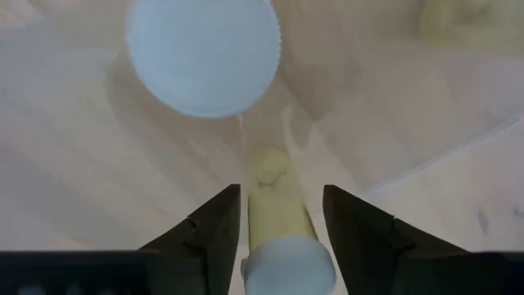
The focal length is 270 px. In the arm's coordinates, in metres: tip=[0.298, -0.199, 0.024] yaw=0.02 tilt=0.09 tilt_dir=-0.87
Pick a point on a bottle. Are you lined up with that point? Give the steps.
Bottle: pixel (278, 221)
Spot straight below the gripper: (287, 192)
Error right in the image ≈ -0.006 m
Error up in the image ≈ 0.000 m
Image right, in the arm's axes = (cos(yaw), sin(yaw)) = (cos(0.02), sin(0.02)) = (1.000, 0.020)
Image up, in the arm's axes = (-sin(yaw), cos(yaw)) = (-0.020, 1.000)
Move = error right × image right + error up × image up = -0.006 × (1.000, 0.020) + 0.000 × (-0.020, 1.000) = (-0.006, 0.000) m
New position = tip + move = (0.298, -0.199) + (-0.006, 0.000) = (0.292, -0.199) m
Length of the move = √((-0.006)² + 0.000²) = 0.006 m
Lined up (within 0.02 m)? 0.006 < 0.02, so yes
